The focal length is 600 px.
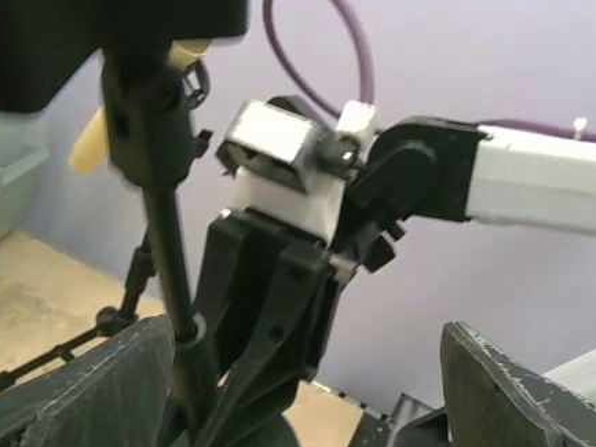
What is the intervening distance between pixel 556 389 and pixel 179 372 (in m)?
0.192

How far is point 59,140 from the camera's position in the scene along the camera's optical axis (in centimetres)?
85.6

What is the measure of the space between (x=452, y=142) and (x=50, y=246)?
629mm

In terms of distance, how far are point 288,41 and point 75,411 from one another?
26.38 inches

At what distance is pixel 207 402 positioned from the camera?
0.282m

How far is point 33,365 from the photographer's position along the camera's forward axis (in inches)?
21.11

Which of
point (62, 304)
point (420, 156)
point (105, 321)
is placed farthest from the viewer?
point (62, 304)

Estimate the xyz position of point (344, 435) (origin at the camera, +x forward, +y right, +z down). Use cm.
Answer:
(65.0, 5.3, 23.5)

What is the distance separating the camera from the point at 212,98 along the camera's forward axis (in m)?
0.765

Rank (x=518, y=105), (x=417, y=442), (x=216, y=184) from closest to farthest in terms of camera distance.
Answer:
(x=417, y=442), (x=518, y=105), (x=216, y=184)

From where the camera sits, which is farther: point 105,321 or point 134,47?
point 105,321

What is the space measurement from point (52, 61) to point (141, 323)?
6.2 cm

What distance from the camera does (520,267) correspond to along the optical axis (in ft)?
2.192

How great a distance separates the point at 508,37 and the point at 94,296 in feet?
1.853

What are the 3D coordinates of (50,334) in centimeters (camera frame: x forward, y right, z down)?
(63.9, -26.0, 11.8)

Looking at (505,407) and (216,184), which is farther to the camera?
(216,184)

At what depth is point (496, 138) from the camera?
342mm

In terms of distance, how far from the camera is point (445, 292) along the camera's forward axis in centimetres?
70.6

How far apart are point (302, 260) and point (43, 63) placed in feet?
0.577

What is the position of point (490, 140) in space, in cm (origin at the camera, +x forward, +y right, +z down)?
(34.1, 11.3, -4.8)

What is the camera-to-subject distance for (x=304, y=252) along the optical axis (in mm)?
296

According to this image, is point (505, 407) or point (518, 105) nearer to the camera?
point (505, 407)

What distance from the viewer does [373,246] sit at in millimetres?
405
